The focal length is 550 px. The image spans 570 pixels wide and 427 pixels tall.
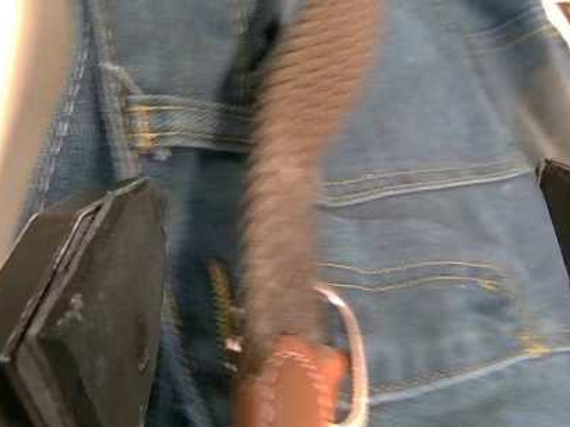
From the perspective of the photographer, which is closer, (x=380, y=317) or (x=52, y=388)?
(x=52, y=388)

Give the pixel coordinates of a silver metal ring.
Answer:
(358, 371)

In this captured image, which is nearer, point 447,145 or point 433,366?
point 433,366

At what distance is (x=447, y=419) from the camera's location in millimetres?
170

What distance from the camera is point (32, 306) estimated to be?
6.3 centimetres

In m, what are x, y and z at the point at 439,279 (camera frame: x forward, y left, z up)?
(0.200, -0.057, -0.024)

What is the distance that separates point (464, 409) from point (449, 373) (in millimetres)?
12

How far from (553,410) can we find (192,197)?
0.162 meters

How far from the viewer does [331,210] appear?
0.183 m

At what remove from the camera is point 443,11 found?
0.313 m

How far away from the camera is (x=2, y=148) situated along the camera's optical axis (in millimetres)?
131

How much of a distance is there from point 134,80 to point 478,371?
0.147 m

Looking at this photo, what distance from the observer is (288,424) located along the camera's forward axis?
9.9 cm

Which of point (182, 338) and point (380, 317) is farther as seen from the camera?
point (380, 317)

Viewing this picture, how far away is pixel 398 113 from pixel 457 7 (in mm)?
136

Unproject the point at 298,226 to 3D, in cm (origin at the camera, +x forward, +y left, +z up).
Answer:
(13.5, -0.3, -0.3)

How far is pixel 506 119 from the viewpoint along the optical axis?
0.300 metres

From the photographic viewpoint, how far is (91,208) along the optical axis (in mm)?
79
